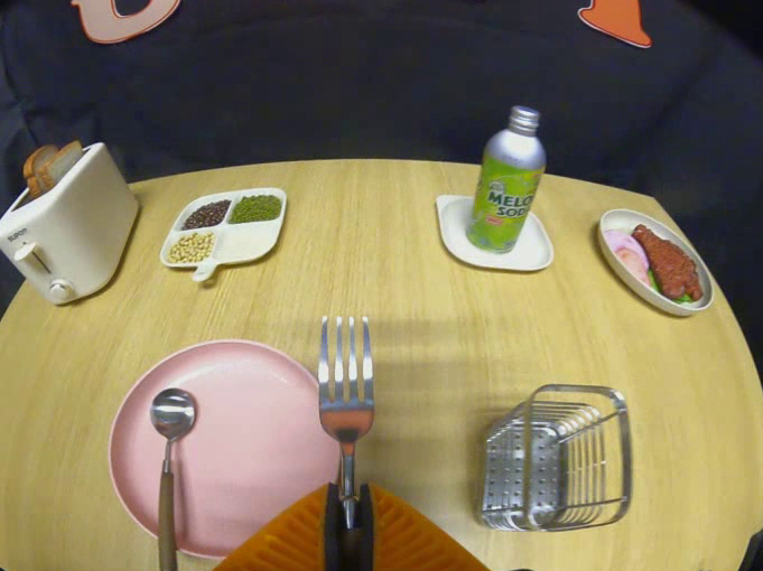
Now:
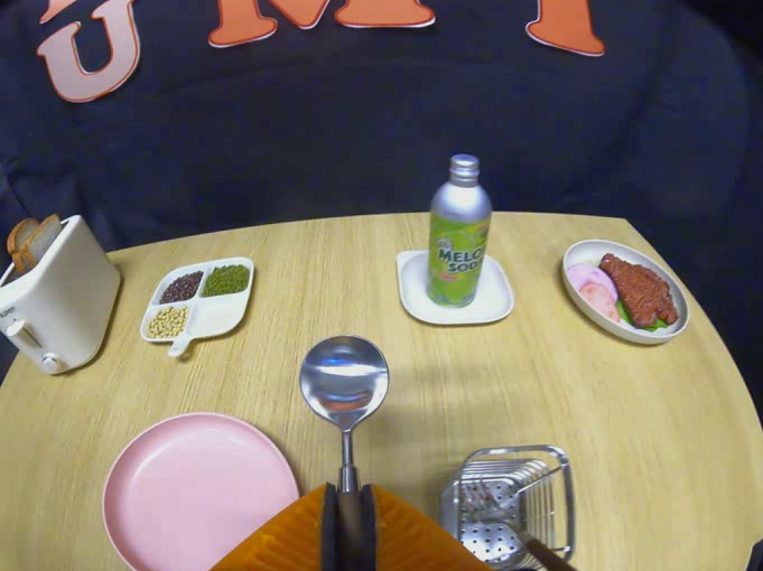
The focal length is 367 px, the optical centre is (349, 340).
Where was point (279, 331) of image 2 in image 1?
[313, 261]
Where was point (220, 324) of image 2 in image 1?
[249, 250]
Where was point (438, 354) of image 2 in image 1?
[479, 297]
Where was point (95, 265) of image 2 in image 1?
[114, 193]
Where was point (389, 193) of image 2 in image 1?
[428, 141]
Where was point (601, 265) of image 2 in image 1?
[634, 234]
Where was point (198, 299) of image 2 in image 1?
[226, 225]
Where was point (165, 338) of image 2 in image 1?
[188, 264]
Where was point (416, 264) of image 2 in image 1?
[456, 208]
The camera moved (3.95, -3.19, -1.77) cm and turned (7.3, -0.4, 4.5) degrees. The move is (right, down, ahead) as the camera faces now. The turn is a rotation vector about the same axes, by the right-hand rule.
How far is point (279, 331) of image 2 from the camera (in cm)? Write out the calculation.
In image 1: (313, 261)
Lens distortion: too large to triangulate
Depth ≈ 43.0 cm
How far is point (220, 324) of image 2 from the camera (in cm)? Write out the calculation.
In image 1: (249, 250)
Lens distortion: too large to triangulate
Depth ≈ 43.7 cm
